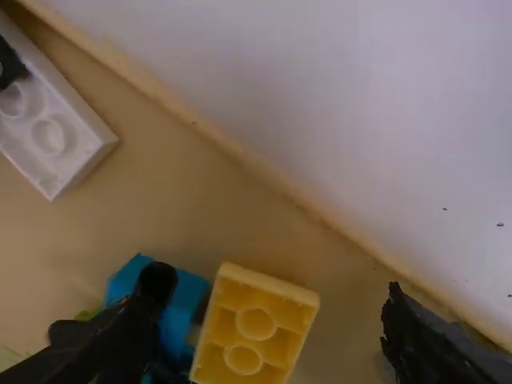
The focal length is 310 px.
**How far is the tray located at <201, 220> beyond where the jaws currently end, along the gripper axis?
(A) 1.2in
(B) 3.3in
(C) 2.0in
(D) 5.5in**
(A)

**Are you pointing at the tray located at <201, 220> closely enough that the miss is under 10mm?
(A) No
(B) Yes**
(A)

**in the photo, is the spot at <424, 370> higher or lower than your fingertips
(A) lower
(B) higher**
(A)

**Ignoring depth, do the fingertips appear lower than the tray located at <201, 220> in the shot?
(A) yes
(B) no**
(A)

